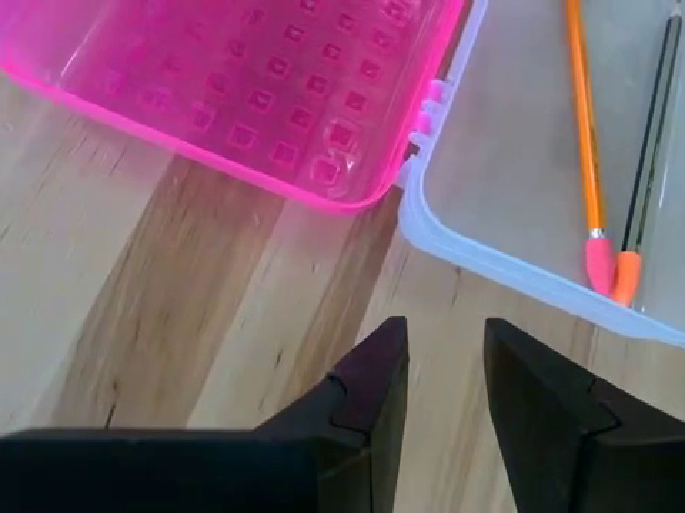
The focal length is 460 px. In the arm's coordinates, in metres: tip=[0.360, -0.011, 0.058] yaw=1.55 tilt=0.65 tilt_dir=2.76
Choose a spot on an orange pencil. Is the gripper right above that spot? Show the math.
Orange pencil: at (584, 128)
Going straight down, the gripper lands at: (390, 357)
Error right in the picture: about 0.090 m
Error up in the picture: about 0.107 m
Picture right, in the arm's axes = (cos(yaw), sin(yaw)) = (cos(1.55), sin(1.55)) = (0.021, 1.000)
Picture up, in the arm's axes = (-sin(yaw), cos(yaw)) = (-1.000, 0.021)
Move = error right * picture right + error up * picture up = 0.090 * (0.021, 1.000) + 0.107 * (-1.000, 0.021) = (-0.105, 0.092) m
New position = tip + move = (0.360, -0.011) + (-0.105, 0.092) = (0.255, 0.081) m
Length of the move = sqrt((-0.105)^2 + 0.092^2) = 0.140 m
Lined up (within 0.02 m)? 0.140 >= 0.02, so no
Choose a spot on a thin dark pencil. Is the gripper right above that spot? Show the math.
Thin dark pencil: at (652, 143)
Going straight down, the gripper lands at: (390, 357)
Error right in the picture: about 0.132 m
Error up in the picture: about 0.107 m
Picture right, in the arm's axes = (cos(yaw), sin(yaw)) = (cos(1.55), sin(1.55)) = (0.021, 1.000)
Picture up, in the arm's axes = (-sin(yaw), cos(yaw)) = (-1.000, 0.021)
Move = error right * picture right + error up * picture up = 0.132 * (0.021, 1.000) + 0.107 * (-1.000, 0.021) = (-0.104, 0.134) m
New position = tip + move = (0.360, -0.011) + (-0.104, 0.134) = (0.256, 0.123) m
Length of the move = sqrt((-0.104)^2 + 0.134^2) = 0.170 m
Lined up (within 0.02 m)? 0.170 >= 0.02, so no
